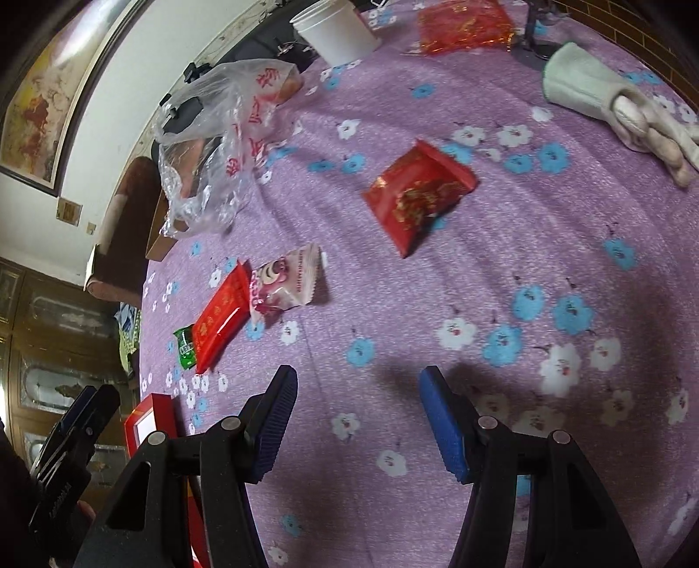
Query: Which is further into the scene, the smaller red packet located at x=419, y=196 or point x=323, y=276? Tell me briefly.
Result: That's point x=323, y=276.
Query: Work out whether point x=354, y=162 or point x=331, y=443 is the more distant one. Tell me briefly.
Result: I'd go with point x=354, y=162.
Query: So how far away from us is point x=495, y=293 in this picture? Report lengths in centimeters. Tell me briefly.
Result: Its depth is about 12.8 centimetres.
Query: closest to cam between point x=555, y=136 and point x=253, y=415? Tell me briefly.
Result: Going with point x=253, y=415.
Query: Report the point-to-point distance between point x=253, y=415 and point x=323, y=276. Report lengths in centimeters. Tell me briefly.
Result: It's about 12.6 centimetres.
